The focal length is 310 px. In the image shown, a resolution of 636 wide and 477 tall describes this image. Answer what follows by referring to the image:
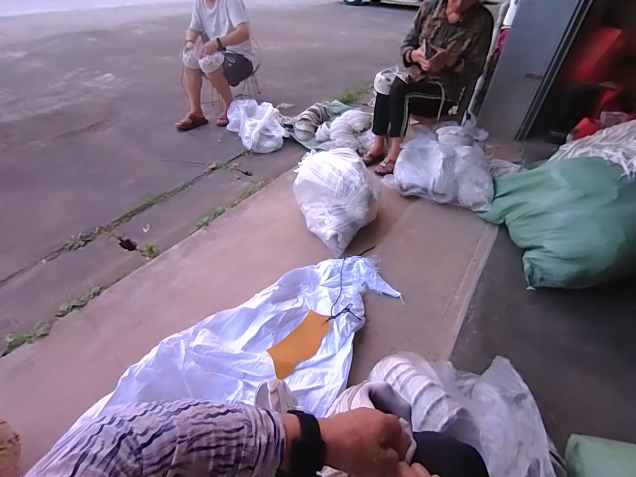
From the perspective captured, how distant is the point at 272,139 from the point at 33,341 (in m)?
1.837

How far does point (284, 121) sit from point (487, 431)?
252.1 cm

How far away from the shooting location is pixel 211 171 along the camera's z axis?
2157mm

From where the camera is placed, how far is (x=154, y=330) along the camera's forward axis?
115.4 cm

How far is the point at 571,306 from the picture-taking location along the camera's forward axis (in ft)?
4.033

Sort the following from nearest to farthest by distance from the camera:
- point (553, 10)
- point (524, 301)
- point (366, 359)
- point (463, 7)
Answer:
point (366, 359) < point (524, 301) < point (463, 7) < point (553, 10)

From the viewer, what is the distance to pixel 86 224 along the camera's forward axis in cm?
178.1

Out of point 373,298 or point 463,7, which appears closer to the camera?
point 373,298

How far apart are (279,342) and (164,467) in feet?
2.590

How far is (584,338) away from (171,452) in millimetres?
1435

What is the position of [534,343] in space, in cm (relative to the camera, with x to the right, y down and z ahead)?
(78.9, 38.4, 113.8)

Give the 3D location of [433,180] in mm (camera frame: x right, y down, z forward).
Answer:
(610, -303, 1640)

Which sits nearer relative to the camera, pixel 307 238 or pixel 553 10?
pixel 307 238

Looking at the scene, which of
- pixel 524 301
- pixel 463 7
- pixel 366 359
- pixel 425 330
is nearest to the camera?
pixel 366 359

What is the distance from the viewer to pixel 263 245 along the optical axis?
146.5cm

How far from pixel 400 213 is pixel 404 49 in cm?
102.0

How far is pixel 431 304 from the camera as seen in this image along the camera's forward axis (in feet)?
3.861

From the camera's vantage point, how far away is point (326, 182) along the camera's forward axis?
1.410m

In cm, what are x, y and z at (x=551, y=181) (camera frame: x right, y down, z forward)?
(88.8, -21.7, 118.7)

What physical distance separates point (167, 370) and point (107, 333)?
0.403 m

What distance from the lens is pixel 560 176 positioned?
3.784ft

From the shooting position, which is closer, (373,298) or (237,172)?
(373,298)

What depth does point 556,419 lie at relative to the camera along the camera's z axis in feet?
2.787
